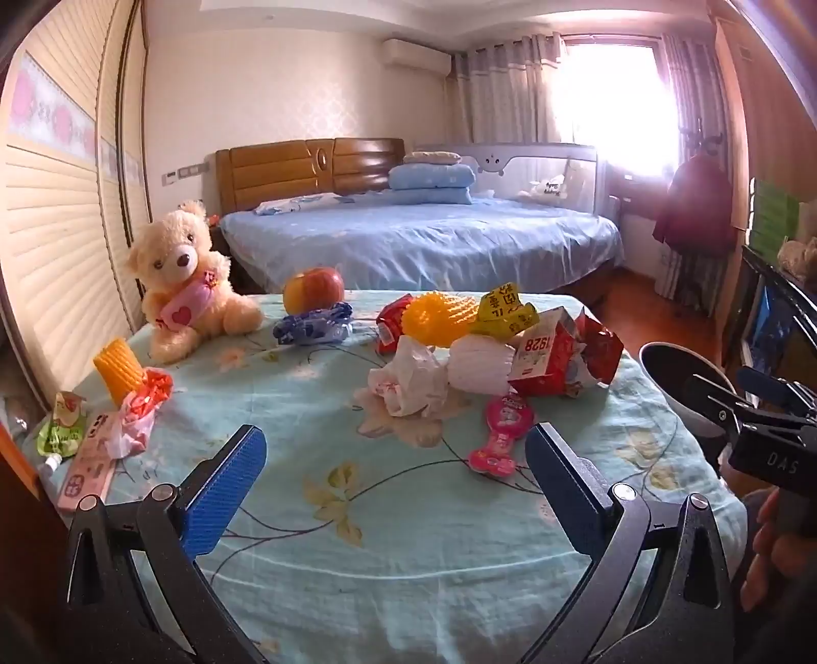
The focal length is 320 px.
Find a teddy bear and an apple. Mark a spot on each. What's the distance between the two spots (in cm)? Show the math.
Teddy bear: at (191, 303), depth ~ 35.8 cm
Apple: at (319, 286), depth ~ 41.5 cm
Difference across the image ~ 17.1 cm
Depth difference = 41.5 - 35.8 = 5.7 cm
Total distance = sqrt(difference across the image**2 + depth difference**2) = sqrt(17.1**2 + 5.7**2) = 18.0 cm
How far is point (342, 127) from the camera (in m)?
2.339
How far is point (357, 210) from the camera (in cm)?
159.8
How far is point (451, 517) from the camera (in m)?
0.187
